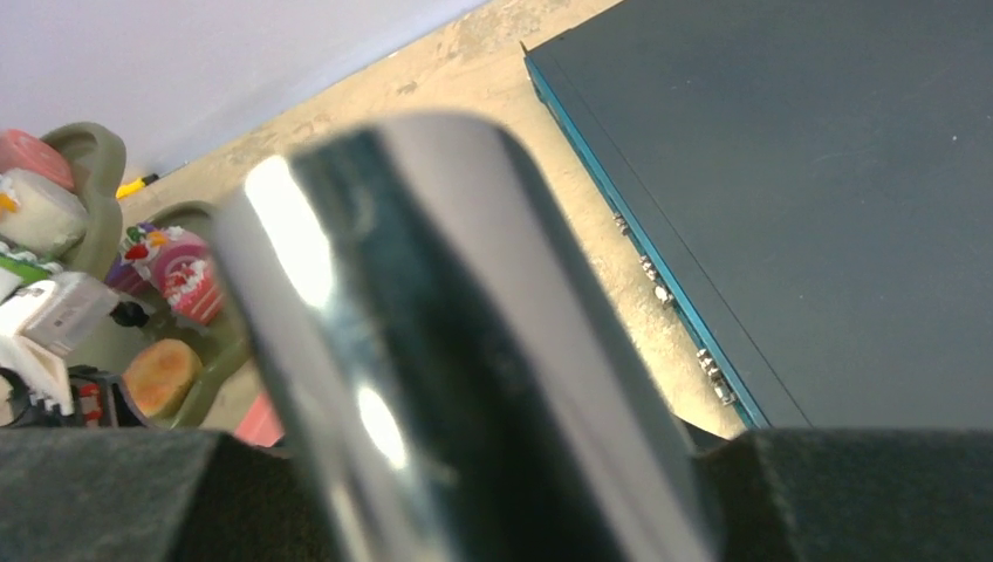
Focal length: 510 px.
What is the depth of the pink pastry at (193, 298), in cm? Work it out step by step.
Real span ≈ 5.5 cm
Edge pixels: (182, 264), (202, 323)
Apparent span = √((202 − 182)² + (323 − 264)²) = 62 px
Depth = focal length × real span ÷ apparent span = 510 × 5.5 ÷ 62 = 45.2 cm
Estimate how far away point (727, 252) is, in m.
0.289
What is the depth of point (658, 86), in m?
0.360
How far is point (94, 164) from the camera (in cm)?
37.1
